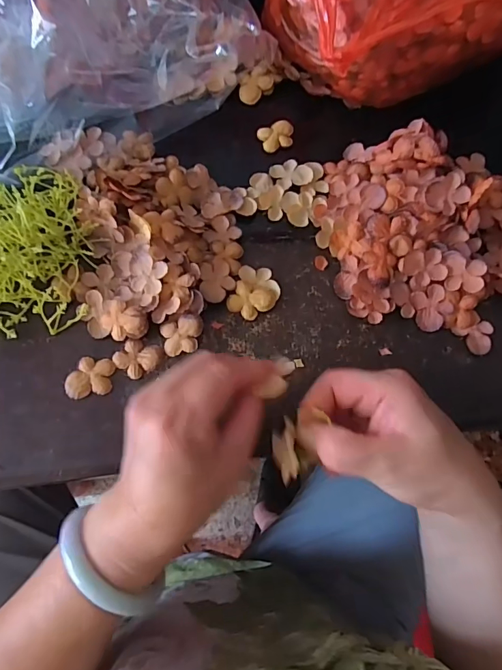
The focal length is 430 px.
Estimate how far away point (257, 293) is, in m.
0.358
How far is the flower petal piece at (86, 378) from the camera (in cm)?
33.4
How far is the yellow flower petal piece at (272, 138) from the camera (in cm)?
41.5
